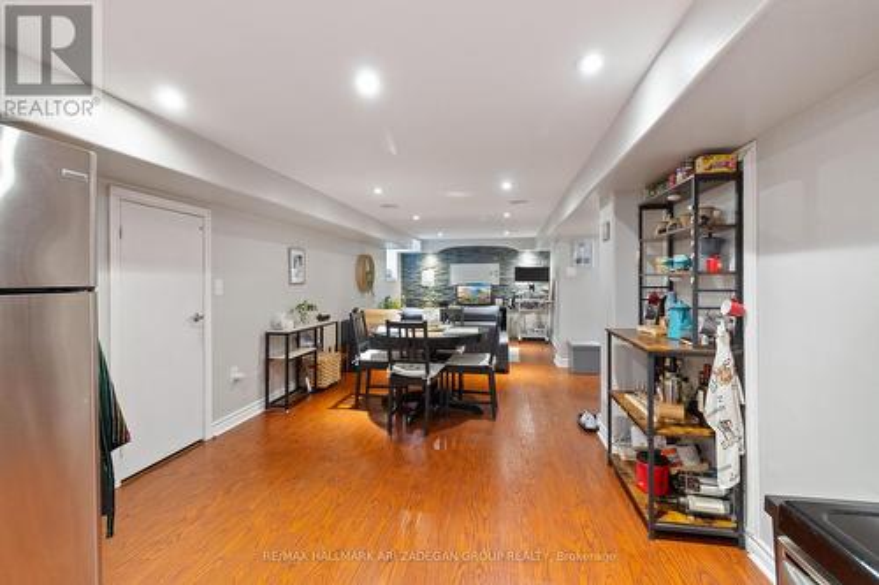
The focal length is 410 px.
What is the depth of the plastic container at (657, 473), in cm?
240.8
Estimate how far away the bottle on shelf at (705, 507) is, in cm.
217.6
